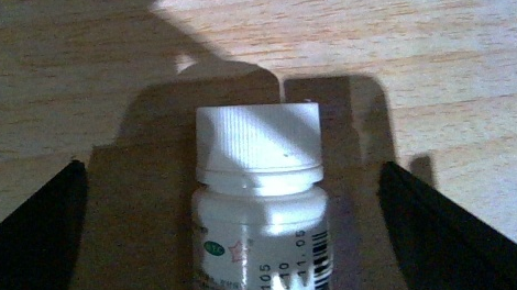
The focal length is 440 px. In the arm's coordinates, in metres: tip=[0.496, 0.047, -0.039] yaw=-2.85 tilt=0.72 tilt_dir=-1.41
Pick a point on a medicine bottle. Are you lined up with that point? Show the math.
Medicine bottle: pixel (261, 242)
Going straight down, the gripper lands at: (230, 179)
Offset right in the image ≈ 0.002 m
Offset up in the image ≈ -0.011 m
Image right, in the arm's axes = (cos(yaw), sin(yaw)) = (cos(-2.85), sin(-2.85)) = (-0.958, -0.287)
Image up, in the arm's axes = (-sin(yaw), cos(yaw)) = (0.287, -0.958)
Move = offset right × image right + offset up × image up = 0.002 × (-0.958, -0.287) + (-0.011) × (0.287, -0.958) = (-0.005, 0.010) m
Goal = tip + move = (0.496, 0.047) + (-0.005, 0.010) = (0.491, 0.057) m
Distance to move = √((-0.005)² + 0.010²) = 0.011 m
Lined up (within 0.02 m)? 0.011 < 0.02, so yes
